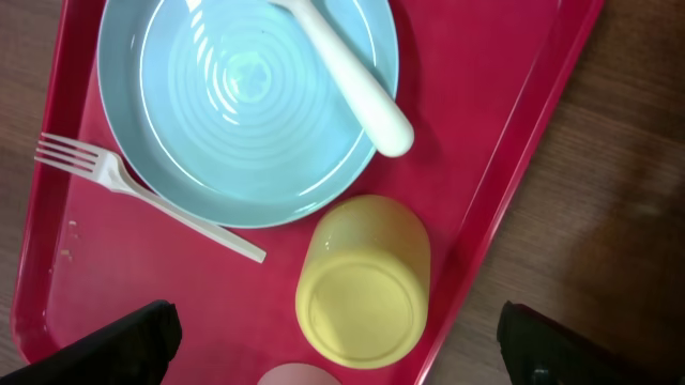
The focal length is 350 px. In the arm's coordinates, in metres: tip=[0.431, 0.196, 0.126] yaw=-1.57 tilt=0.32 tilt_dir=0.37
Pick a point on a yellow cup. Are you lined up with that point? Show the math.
Yellow cup: pixel (365, 278)
Spot straight below the gripper: (353, 260)
Gap right in the picture ≈ 0.005 m
Gap up in the picture ≈ -0.008 m
Picture right, in the arm's axes = (cos(yaw), sin(yaw)) = (cos(-1.57), sin(-1.57)) = (0.001, -1.000)
Picture up, in the arm's axes = (-sin(yaw), cos(yaw)) = (1.000, 0.001)
Move = gap right × picture right + gap up × picture up = 0.005 × (0.001, -1.000) + (-0.008) × (1.000, 0.001) = (-0.008, -0.005) m
Target = tip + move = (0.431, 0.196) + (-0.008, -0.005) = (0.423, 0.191) m
Length of the move = √((-0.008)² + (-0.005)²) = 0.009 m
Lined up (within 0.02 m)? 0.009 < 0.02, so yes
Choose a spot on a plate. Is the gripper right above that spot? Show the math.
Plate: pixel (243, 140)
Spot straight below the gripper: (353, 260)
Gap right in the picture ≈ -0.079 m
Gap up in the picture ≈ 0.049 m
Picture right, in the arm's axes = (cos(yaw), sin(yaw)) = (cos(-1.57), sin(-1.57)) = (0.001, -1.000)
Picture up, in the arm's axes = (-sin(yaw), cos(yaw)) = (1.000, 0.001)
Move = gap right × picture right + gap up × picture up = -0.079 × (0.001, -1.000) + 0.049 × (1.000, 0.001) = (0.049, 0.079) m
Target = tip + move = (0.431, 0.196) + (0.049, 0.079) = (0.480, 0.275) m
Length of the move = √(0.049² + 0.079²) = 0.093 m
Lined up (within 0.02 m)? 0.093 ≥ 0.02, so no
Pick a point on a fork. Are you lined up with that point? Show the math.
Fork: pixel (91, 162)
Spot straight below the gripper: (353, 260)
Gap right in the picture ≈ -0.197 m
Gap up in the picture ≈ 0.034 m
Picture right, in the arm's axes = (cos(yaw), sin(yaw)) = (cos(-1.57), sin(-1.57)) = (0.001, -1.000)
Picture up, in the arm's axes = (-sin(yaw), cos(yaw)) = (1.000, 0.001)
Move = gap right × picture right + gap up × picture up = -0.197 × (0.001, -1.000) + 0.034 × (1.000, 0.001) = (0.034, 0.197) m
Target = tip + move = (0.431, 0.196) + (0.034, 0.197) = (0.465, 0.393) m
Length of the move = √(0.034² + 0.197²) = 0.200 m
Lined up (within 0.02 m)? 0.200 ≥ 0.02, so no
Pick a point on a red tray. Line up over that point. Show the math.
Red tray: pixel (112, 258)
Spot straight below the gripper: (353, 260)
Gap right in the picture ≈ -0.189 m
Gap up in the picture ≈ -0.039 m
Picture right, in the arm's axes = (cos(yaw), sin(yaw)) = (cos(-1.57), sin(-1.57)) = (0.001, -1.000)
Picture up, in the arm's axes = (-sin(yaw), cos(yaw)) = (1.000, 0.001)
Move = gap right × picture right + gap up × picture up = -0.189 × (0.001, -1.000) + (-0.039) × (1.000, 0.001) = (-0.039, 0.189) m
Target = tip + move = (0.431, 0.196) + (-0.039, 0.189) = (0.392, 0.385) m
Length of the move = √((-0.039)² + 0.189²) = 0.193 m
Lined up before moving (within 0.02 m)? 0.193 ≥ 0.02, so no
